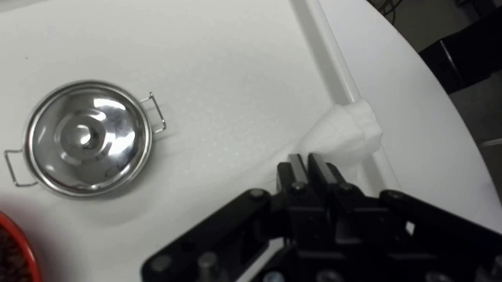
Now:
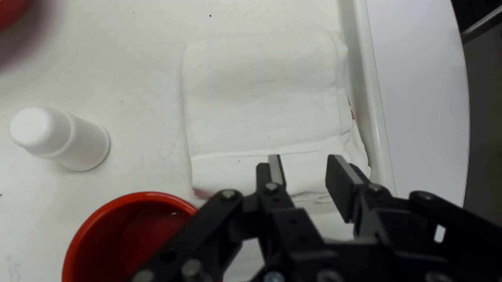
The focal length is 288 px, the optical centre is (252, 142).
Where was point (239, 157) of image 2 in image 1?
out of view
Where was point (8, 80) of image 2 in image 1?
out of view
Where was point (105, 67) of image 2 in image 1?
out of view
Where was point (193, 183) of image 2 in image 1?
out of view
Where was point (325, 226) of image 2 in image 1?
out of view
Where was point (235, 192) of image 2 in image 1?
on the gripper
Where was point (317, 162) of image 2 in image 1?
out of view
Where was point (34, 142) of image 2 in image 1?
out of view
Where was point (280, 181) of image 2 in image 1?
on the gripper
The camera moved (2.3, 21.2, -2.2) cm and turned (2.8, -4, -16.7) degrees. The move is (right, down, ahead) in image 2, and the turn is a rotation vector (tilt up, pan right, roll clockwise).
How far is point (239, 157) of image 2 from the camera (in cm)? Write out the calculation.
Match in image 1: out of view, so can't triangulate
Depth: about 25.1 cm
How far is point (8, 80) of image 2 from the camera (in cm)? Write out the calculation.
Match in image 1: out of view, so can't triangulate
Depth: about 26.5 cm
